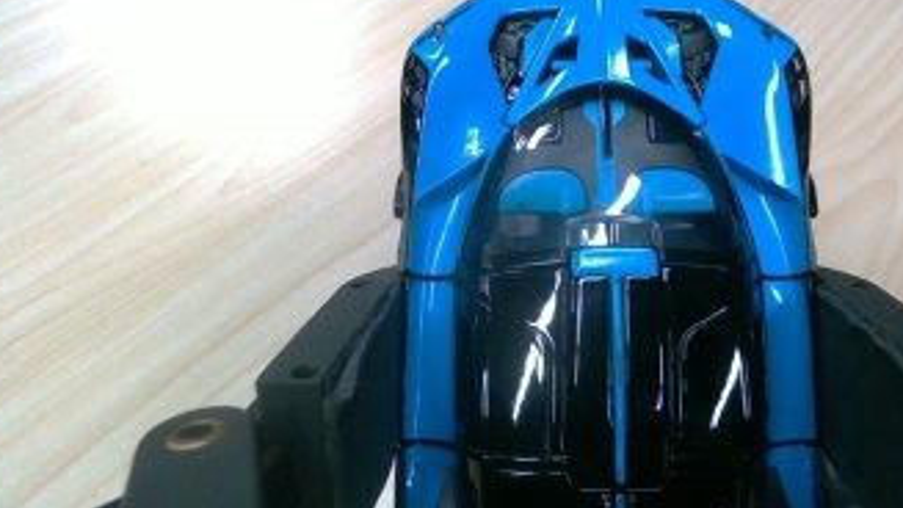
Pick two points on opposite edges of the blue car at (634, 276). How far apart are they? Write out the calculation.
Actual size ≈ 5.8 cm
Opposite edges: (401, 276), (810, 276)
Size in the image = 810 − 401 = 409 px
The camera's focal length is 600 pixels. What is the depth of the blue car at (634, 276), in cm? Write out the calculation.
Depth = focal length × actual size ÷ size in the image = 600 × 5.8 ÷ 409 = 8.5 cm
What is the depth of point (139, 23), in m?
0.26
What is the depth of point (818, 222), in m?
0.24
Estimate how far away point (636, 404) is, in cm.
7.8
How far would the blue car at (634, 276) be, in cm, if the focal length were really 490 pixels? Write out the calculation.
Depth = focal length × actual size ÷ size in the image = 490 × 5.8 ÷ 409 = 6.9 cm
